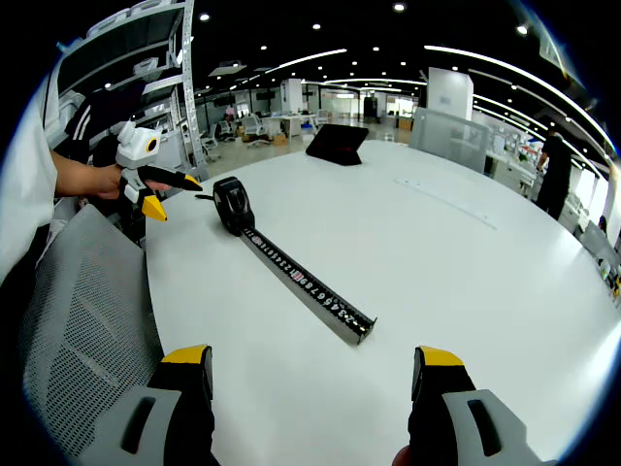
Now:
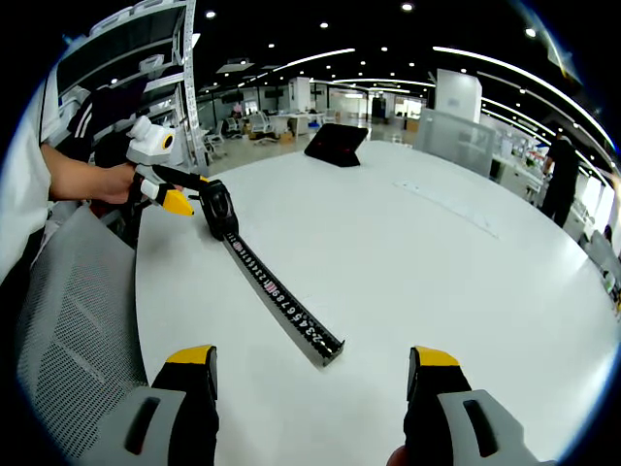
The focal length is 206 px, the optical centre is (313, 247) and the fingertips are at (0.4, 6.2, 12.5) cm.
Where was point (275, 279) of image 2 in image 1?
[301, 268]
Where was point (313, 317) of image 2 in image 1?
[344, 300]
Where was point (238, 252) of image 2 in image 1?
[258, 246]
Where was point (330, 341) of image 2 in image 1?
[362, 320]
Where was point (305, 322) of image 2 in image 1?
[336, 306]
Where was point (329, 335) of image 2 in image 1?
[361, 315]
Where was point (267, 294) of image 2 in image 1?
[295, 283]
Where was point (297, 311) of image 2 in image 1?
[327, 296]
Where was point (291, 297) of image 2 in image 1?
[320, 284]
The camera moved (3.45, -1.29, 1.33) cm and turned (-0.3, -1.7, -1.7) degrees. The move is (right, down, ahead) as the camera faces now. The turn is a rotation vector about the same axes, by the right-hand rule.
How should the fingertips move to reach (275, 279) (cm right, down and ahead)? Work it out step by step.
Same point in image 1: (301, 268)
Lens distortion: small
With the camera's turn undone = (301, 268) rotated by (0.3, 1.7, 1.7) degrees = (307, 267)
Shift in x = 307 − 275 = 32 px
Pixels from centre = 307 − 313 = -6 px
Depth = (focal length × move right − pixels from centre × move ahead) ÷ shift = (206 × 3.45 − (-6) × 1.33) ÷ 32 = (710.7 − (-7.98)) ÷ 32 = 718.68 ÷ 32 = 22.5 cm
Right of the camera = (x − centre x) × depth ÷ focal length = (275 − 313) × 22.5 ÷ 206 = -4.2 cm
Down from the camera = (y − centre y) × depth ÷ focal length = (279 − 247) × 22.5 ÷ 206 = 3.5 cm
From the fingertips = (right, down, depth) − fingertips = (-4.2, 3.5, 22.5) − (0.4, 6.2, 12.5) = (-4.6, -2.7, 10.0) cm
If I closed now, would that point be between the fingertips? no
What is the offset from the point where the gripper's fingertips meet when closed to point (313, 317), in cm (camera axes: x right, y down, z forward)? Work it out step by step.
Same point in image 1: (344, 300)
Lens distortion: small
With the camera's turn undone = (344, 300) rotated by (0.3, 1.7, 1.7) degrees = (349, 300)
Shift in x = 349 − 313 = 36 px
Pixels from centre = 349 − 313 = 36 px
Depth = (focal length × move right − pixels from centre × move ahead) ÷ shift = (206 × 3.45 − 36 × 1.33) ÷ 36 = (710.7 − 47.88) ÷ 36 = 662.82 ÷ 36 = 18.4 cm
Right of the camera ≈ 0.0 cm
Down from the camera ≈ 6.6 cm
From the fingertips = (right, down, depth) − fingertips = (0.0, 6.6, 18.4) − (0.4, 6.2, 12.5) = (-0.4, 0.4, 5.9) cm
If I closed now, would that point be between the fingertips? no
